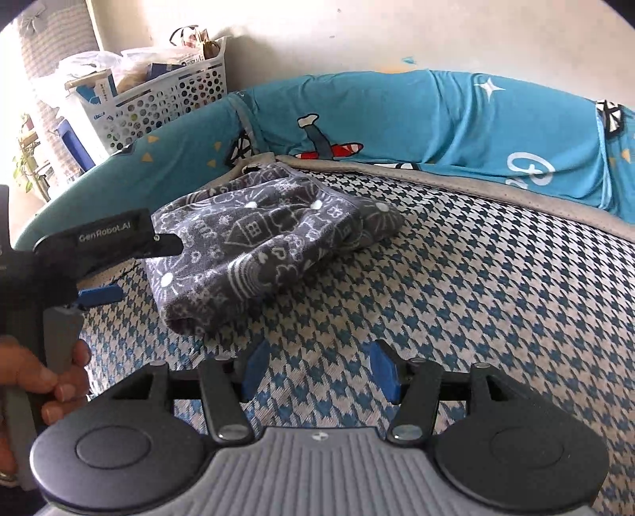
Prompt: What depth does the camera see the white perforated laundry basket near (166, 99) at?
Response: 494 millimetres

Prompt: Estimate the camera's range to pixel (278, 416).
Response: 220 millimetres

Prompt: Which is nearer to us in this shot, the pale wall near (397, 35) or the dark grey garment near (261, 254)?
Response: The dark grey garment

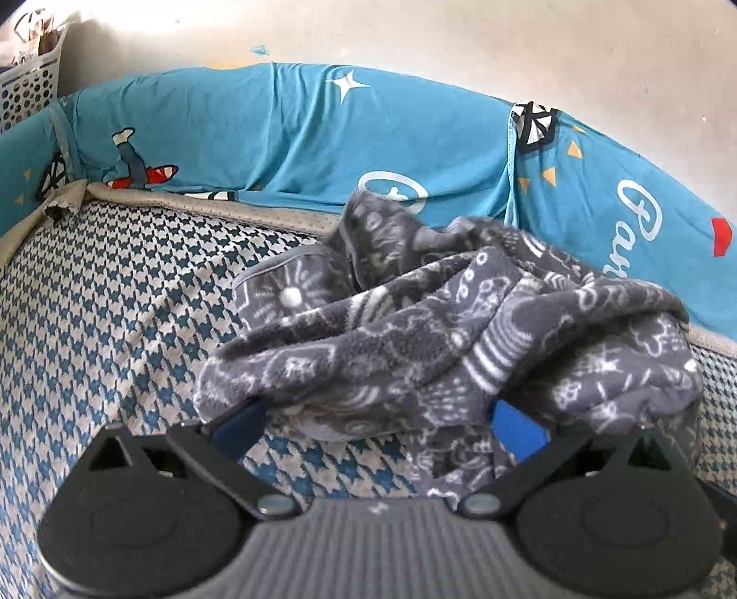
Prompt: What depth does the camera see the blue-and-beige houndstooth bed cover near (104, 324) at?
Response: 256 millimetres

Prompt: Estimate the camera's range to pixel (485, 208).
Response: 350 millimetres

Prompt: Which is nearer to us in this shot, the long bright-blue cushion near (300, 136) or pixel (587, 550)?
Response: Pixel (587, 550)

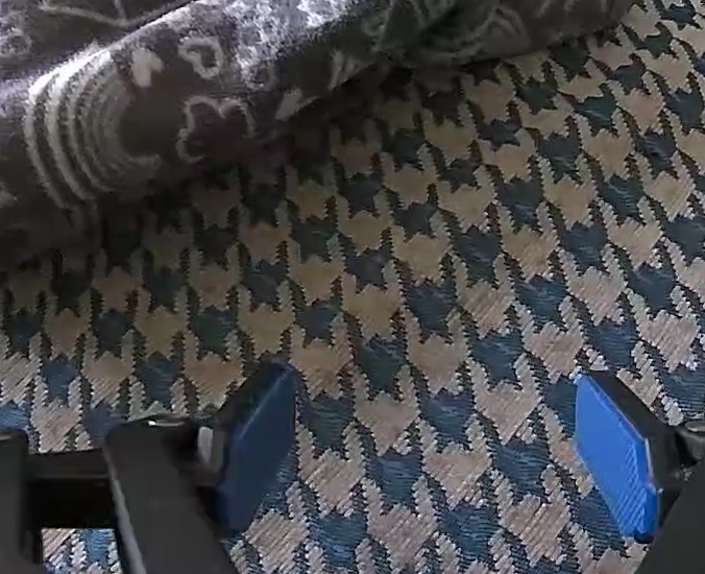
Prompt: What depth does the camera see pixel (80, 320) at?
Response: 238 millimetres

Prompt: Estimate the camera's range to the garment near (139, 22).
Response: 231 millimetres

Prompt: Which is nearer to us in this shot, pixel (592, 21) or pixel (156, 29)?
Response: Pixel (156, 29)

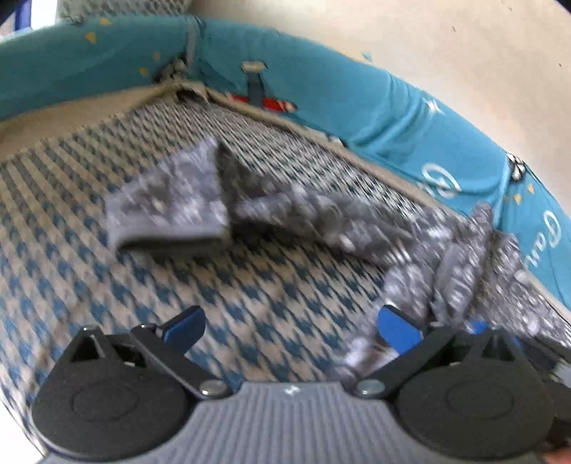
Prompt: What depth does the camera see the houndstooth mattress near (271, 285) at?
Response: 203 millimetres

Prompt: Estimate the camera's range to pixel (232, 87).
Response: 444 millimetres

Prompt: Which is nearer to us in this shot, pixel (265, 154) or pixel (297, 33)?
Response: Pixel (265, 154)

